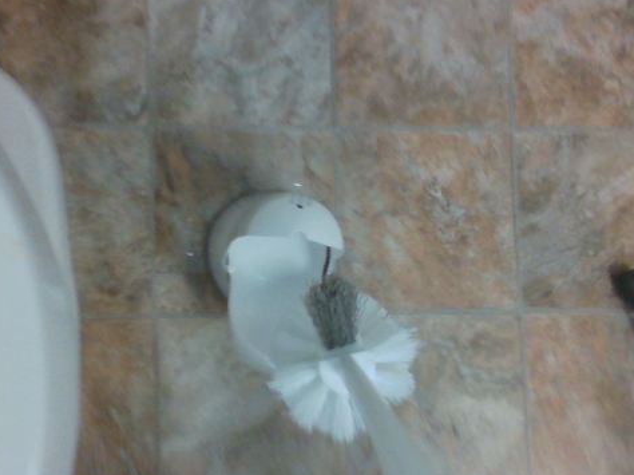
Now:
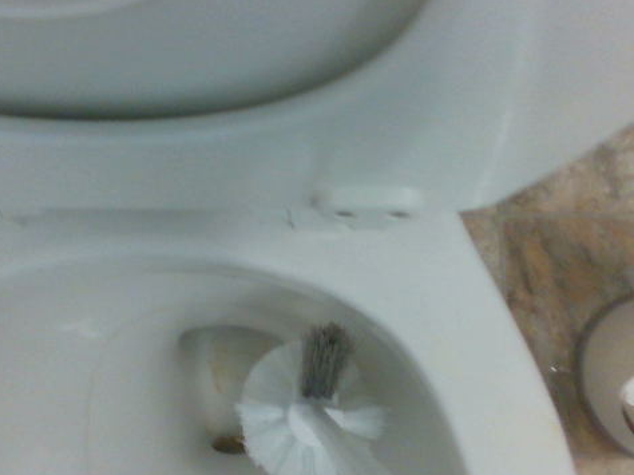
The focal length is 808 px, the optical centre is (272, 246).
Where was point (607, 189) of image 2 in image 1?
[234, 107]
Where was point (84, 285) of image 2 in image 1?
out of view
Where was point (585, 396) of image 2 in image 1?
[210, 271]
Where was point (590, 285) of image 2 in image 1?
[218, 184]
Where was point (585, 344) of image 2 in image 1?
[211, 230]
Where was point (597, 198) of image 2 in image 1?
[227, 114]
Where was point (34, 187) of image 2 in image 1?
out of view
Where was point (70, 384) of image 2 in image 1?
out of view
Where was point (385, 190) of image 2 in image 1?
out of view
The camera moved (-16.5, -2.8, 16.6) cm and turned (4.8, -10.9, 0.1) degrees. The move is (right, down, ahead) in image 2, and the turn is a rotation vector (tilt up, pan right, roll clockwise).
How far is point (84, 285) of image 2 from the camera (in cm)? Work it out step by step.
In image 1: out of view, so can't triangulate
Depth by eye: about 41.7 cm
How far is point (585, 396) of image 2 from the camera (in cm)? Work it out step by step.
In image 1: (210, 271)
Lens distortion: small
Corrected for the turn = (210, 271) rotated by (-4.8, 10.9, -0.1) degrees = (365, 339)
Parallax in x = 365 - 585 = -220 px
Pixels from centre = 365 - 272 = 93 px
Depth = (focal length * move right - pixels from centre * move ahead) / parallax = (808 * (-16.5) - 93 * 16.6) / (-220) = (-13332 - 1543.8) / (-220) = -14875.8 / (-220) = 67.6 cm
